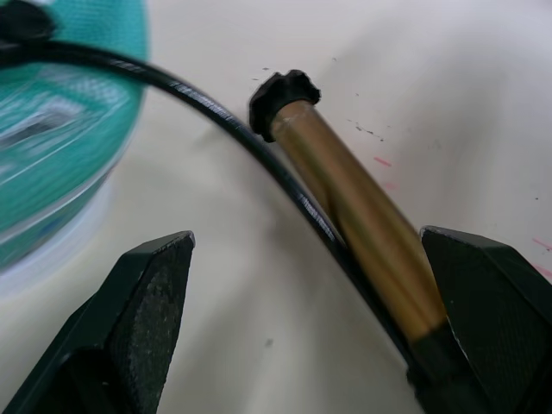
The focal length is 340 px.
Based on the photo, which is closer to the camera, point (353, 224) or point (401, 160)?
point (353, 224)

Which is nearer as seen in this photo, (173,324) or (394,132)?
(173,324)

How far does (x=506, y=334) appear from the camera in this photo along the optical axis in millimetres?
65

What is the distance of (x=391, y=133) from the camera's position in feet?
0.782

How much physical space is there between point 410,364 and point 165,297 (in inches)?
3.82

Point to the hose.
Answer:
(222, 117)

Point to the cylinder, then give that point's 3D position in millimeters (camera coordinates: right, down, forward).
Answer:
[361,208], at (38, 0, 149)

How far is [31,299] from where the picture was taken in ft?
0.456

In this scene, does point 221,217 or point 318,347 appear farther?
point 221,217

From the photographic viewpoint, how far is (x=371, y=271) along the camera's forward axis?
0.139 m

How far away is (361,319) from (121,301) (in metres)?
0.113

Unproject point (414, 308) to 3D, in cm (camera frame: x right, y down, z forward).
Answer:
(5.1, 3.6, 12.5)

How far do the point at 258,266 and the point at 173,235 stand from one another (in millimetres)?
68

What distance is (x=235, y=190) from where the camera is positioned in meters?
0.184

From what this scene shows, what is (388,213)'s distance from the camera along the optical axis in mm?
147

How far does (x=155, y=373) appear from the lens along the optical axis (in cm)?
7.1

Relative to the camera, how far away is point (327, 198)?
15.9 cm

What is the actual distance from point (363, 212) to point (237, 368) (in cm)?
8.2

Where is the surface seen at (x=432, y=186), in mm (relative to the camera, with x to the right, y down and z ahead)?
(98, -14, 213)
